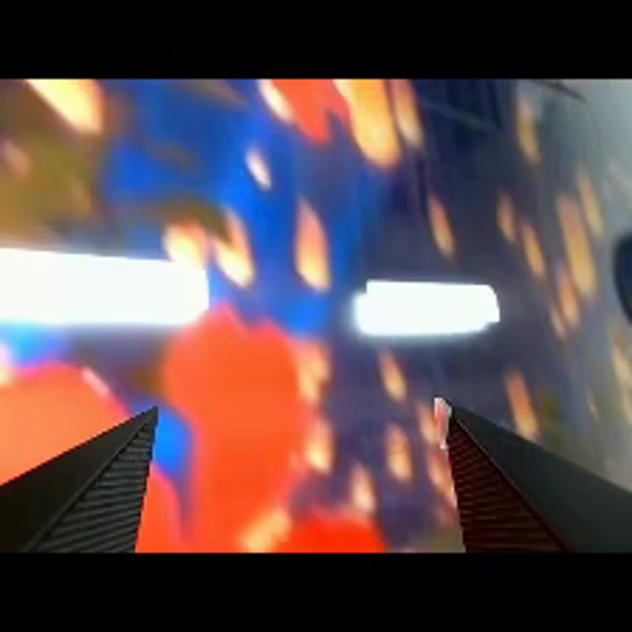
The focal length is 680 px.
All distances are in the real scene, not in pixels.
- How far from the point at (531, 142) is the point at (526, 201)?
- Close to 6.8 centimeters.
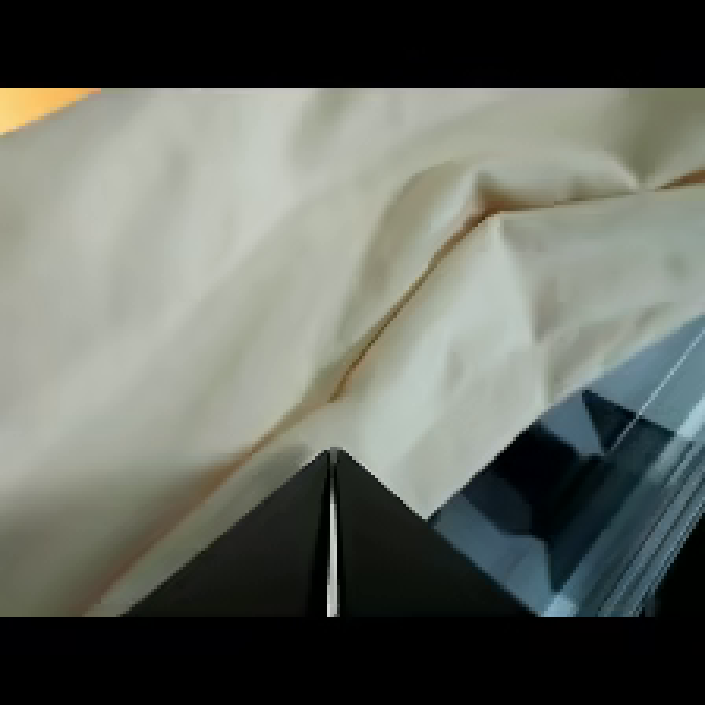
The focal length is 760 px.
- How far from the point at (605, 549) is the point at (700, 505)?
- Close to 15.2 centimeters.
